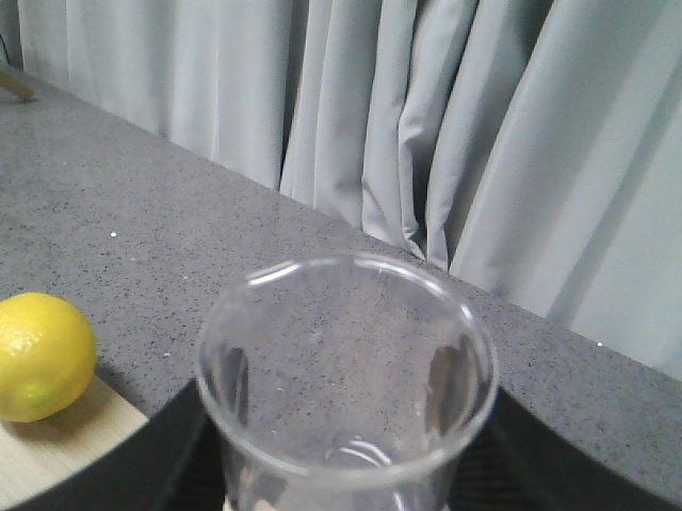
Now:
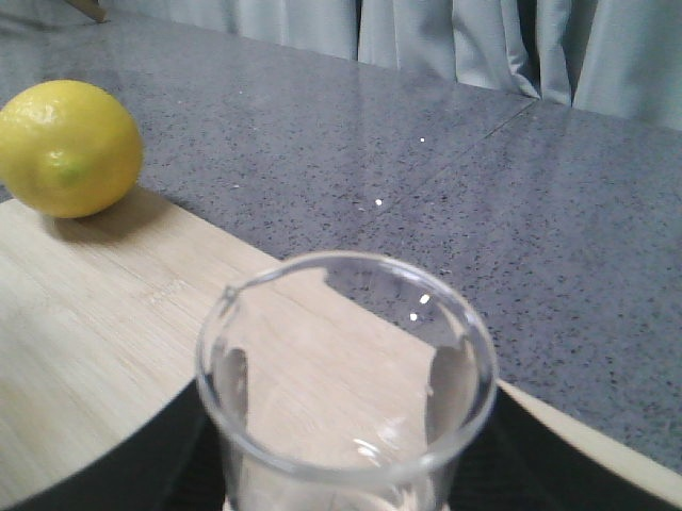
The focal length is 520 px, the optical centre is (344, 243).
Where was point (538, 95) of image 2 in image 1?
[424, 258]
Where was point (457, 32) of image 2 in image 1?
[365, 191]
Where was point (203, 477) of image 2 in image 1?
on the gripper
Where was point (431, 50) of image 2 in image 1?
[342, 202]
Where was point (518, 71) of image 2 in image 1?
[410, 238]
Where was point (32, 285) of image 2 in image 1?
out of view
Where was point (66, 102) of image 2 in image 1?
[42, 336]
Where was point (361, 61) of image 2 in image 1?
[282, 193]
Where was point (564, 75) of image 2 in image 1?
[444, 249]
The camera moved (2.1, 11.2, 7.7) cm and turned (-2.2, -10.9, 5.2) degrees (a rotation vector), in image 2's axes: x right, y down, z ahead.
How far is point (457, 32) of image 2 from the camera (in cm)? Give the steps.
In image 1: (365, 191)
Lens distortion: small
With the camera's turn undone = (365, 191) rotated by (2.2, 10.9, -5.2) degrees = (460, 163)
Disparity in y = 163 − 32 = 131 px
Pixels from centre = 163 − 243 = -80 px
Depth = (focal length × move down − pixels from centre × move ahead) ÷ disparity = (520 × 11.2 − (-80) × 7.7) ÷ 131 = (5824 − (-616)) ÷ 131 = 6440 ÷ 131 = 49.2 cm
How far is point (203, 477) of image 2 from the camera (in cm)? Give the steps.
In image 1: it moves with the camera, so can't triangulate
Estimated depth ≈ 8.2 cm
